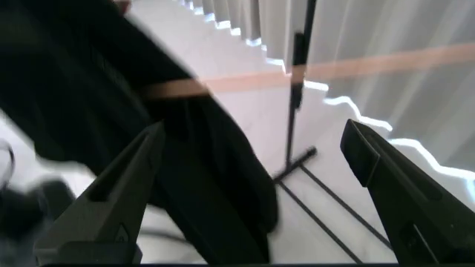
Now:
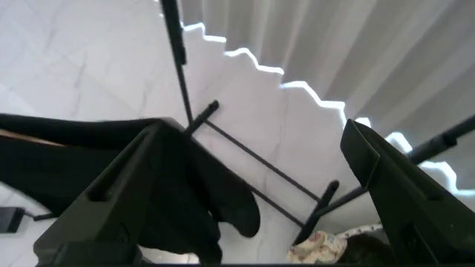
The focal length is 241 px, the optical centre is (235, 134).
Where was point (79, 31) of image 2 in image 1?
[195, 71]
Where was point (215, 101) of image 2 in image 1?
[313, 148]
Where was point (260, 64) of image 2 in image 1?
[362, 114]
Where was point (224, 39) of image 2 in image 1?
[326, 87]
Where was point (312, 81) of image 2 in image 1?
[428, 141]
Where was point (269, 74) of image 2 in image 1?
[374, 127]
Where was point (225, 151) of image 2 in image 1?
[318, 203]
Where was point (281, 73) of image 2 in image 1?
[388, 127]
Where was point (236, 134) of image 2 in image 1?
[332, 186]
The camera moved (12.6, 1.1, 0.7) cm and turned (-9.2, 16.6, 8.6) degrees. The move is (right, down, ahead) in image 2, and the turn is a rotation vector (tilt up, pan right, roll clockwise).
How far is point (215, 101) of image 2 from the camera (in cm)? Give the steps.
In image 1: (313, 148)
Lens distortion: small
Without the rotation = (313, 148) rotated by (9.2, -16.6, -8.6) degrees = (239, 103)
Shift in x = 239 - 215 = 24 px
Pixels from centre = 239 - 235 = 4 px
Depth = (focal length * move right - pixels from centre * move ahead) / shift = (241 * 12.6 - 4 * 0.7) / 24 = (3036.6 - 2.8) / 24 = 3033.8 / 24 = 126.4 cm
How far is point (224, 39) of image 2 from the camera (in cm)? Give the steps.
In image 1: (326, 87)
Lens distortion: small
Without the rotation = (326, 87) rotated by (9.2, -16.6, -8.6) degrees = (244, 41)
Shift in x = 244 - 224 = 20 px
Pixels from centre = 244 - 235 = 9 px
Depth = (focal length * move right - pixels from centre * move ahead) / shift = (241 * 12.6 - 9 * 0.7) / 20 = (3036.6 - 6.3) / 20 = 3030.3 / 20 = 151.5 cm
